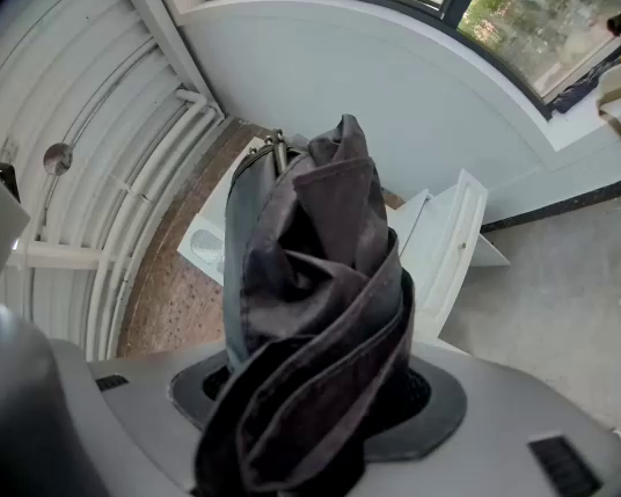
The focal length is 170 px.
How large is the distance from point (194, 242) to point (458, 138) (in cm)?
174.1

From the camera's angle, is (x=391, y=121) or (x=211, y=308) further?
(x=211, y=308)

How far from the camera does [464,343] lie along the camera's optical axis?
80.0 cm

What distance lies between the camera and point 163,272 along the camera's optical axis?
56.55 inches

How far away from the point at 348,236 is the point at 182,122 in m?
1.807

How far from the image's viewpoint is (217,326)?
4.527 ft

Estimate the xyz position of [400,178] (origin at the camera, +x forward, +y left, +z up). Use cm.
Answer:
(122.5, -70.3, 54.8)

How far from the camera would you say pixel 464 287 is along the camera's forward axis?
1035mm

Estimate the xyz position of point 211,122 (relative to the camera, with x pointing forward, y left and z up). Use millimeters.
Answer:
(1380, 987, 1242)

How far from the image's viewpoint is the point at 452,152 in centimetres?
73.6

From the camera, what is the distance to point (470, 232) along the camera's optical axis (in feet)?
1.528

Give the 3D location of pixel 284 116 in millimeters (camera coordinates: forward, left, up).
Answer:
(1252, 226, 1103)

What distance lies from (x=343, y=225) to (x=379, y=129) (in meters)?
1.198

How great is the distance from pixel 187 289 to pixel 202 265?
1.849ft

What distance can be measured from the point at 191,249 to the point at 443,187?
182.5 cm

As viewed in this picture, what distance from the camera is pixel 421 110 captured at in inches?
25.60

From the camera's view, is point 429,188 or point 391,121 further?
point 429,188

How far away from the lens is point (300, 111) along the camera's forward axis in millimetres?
1116

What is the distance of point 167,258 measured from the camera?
57.12 inches

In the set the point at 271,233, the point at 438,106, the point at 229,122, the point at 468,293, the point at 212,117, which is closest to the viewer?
the point at 271,233

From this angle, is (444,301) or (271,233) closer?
(271,233)

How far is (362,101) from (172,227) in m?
1.905

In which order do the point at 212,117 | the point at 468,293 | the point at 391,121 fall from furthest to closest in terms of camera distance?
1. the point at 212,117
2. the point at 468,293
3. the point at 391,121
